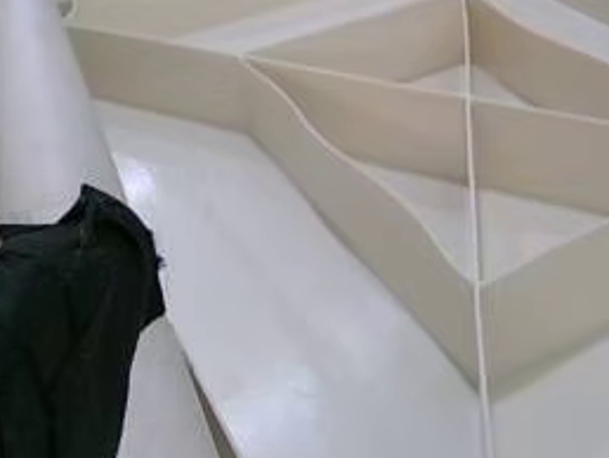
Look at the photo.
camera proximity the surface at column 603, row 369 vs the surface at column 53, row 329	The surface at column 53, row 329
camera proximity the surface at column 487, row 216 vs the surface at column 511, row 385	The surface at column 511, row 385
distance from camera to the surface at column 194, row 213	32.0 centimetres
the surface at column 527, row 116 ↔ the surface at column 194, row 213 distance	11.2 centimetres
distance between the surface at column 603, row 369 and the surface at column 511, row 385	2.4 centimetres
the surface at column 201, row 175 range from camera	34.1 centimetres
